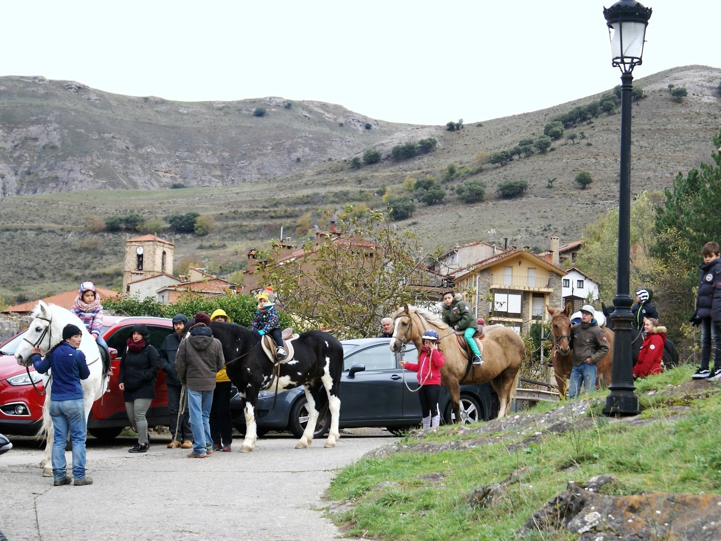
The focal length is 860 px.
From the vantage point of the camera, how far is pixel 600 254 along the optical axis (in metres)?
69.3

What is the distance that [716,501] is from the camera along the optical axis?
17.0 ft

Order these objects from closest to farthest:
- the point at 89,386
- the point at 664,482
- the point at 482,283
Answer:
the point at 664,482, the point at 89,386, the point at 482,283

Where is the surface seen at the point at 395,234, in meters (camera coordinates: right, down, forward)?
(1.19, -1.23, 29.15)

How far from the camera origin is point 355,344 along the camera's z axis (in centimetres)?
1716

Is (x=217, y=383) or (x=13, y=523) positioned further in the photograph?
(x=217, y=383)

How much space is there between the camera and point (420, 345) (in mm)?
14660

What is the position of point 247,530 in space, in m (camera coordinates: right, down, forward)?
(-1.01, 2.34, 7.70)

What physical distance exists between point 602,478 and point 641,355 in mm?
8343

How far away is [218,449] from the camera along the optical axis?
47.7ft

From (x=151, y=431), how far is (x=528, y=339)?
70.7ft

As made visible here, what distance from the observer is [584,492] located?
5845 mm

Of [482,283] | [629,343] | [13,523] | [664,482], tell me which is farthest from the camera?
[482,283]

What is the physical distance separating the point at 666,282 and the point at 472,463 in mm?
40214

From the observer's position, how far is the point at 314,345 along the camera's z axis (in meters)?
15.1

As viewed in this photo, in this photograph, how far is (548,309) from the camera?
1603cm

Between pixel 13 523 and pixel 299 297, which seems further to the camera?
pixel 299 297

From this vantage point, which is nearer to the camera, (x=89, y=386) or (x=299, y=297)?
(x=89, y=386)

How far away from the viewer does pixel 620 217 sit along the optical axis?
10.0 meters

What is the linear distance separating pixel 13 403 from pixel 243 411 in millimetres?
4632

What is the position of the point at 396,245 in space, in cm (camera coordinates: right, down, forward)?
(120, -84, 2892)

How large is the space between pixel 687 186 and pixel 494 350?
34447 mm

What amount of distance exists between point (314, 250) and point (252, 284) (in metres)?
45.0
